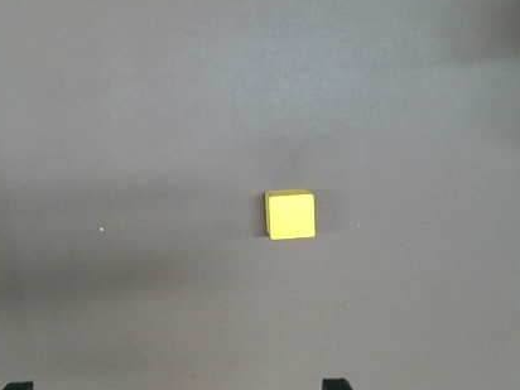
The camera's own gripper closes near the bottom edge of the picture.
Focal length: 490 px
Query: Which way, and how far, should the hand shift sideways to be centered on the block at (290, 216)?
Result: 10.3 centimeters right
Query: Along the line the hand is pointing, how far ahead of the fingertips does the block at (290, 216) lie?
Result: 38.3 centimeters
